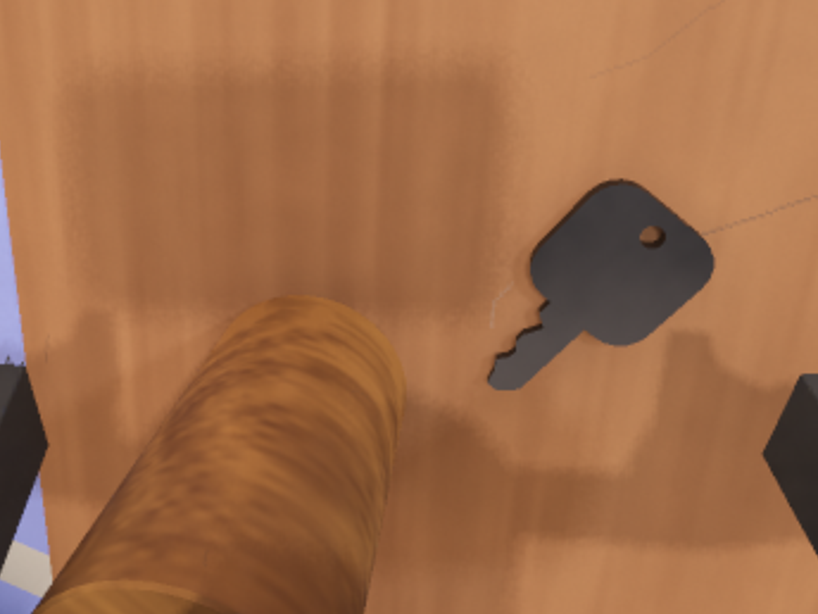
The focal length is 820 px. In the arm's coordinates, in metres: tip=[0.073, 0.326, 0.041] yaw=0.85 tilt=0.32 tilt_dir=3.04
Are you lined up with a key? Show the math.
Key: at (607, 277)
Where the gripper would land: (434, 274)
Offset right in the image: about 0.029 m
Offset up in the image: about 0.003 m
Image right, in the arm's axes = (cos(yaw), sin(yaw)) = (cos(0.85), sin(0.85)) = (0.660, 0.751)
Image up, in the arm's axes = (-sin(yaw), cos(yaw)) = (-0.751, 0.660)
Move = offset right * image right + offset up * image up = 0.029 * (0.660, 0.751) + 0.003 * (-0.751, 0.660) = (0.017, 0.024) m
Goal = tip + move = (0.073, 0.326) + (0.017, 0.024) = (0.090, 0.350) m
Length of the move = sqrt(0.017^2 + 0.024^2) = 0.029 m
Lined up (within 0.02 m)? 0.029 >= 0.02, so no
